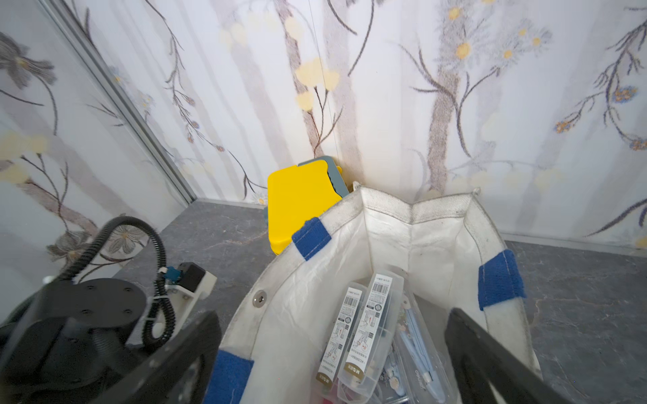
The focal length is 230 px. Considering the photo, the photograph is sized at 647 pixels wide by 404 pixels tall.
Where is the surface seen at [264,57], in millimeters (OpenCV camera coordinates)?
(-127, -260, 456)

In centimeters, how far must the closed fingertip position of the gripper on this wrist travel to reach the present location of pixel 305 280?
18.7

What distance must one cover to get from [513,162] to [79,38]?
0.996 meters

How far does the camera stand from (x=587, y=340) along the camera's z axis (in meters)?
0.313

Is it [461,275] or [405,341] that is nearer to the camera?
[461,275]

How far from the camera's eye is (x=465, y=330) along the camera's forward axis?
82 millimetres

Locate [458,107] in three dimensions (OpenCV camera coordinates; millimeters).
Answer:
(227, -144, 397)

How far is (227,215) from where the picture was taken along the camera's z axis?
71.9 centimetres

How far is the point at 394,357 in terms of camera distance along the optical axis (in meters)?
0.259

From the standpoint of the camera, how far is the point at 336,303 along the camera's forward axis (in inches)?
12.66

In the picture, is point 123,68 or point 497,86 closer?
point 497,86

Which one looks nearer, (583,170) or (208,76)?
(583,170)

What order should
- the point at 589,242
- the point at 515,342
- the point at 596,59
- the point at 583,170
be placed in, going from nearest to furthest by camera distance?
the point at 515,342, the point at 596,59, the point at 583,170, the point at 589,242

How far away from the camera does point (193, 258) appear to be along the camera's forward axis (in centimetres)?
60.7

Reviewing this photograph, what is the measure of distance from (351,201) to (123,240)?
77.1 cm

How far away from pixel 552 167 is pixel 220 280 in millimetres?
698

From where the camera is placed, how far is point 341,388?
25.1 cm

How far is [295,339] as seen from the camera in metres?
0.267

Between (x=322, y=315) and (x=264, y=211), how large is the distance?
447mm

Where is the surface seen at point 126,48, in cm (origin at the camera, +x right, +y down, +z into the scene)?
(-48.7, -33.2, 54.7)

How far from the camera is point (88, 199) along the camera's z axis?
605 mm

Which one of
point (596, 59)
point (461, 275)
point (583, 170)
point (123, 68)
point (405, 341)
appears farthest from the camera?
point (123, 68)

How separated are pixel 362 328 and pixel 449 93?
14.66 inches

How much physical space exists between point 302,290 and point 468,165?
390 mm

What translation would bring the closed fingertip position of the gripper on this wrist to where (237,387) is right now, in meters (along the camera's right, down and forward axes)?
(-0.070, 0.086, 0.079)

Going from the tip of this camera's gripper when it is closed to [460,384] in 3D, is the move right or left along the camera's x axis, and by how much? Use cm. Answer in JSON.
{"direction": "right", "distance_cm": 5.0}

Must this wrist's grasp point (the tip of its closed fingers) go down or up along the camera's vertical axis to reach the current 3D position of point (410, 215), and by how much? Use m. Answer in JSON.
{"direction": "up", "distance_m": 0.030}
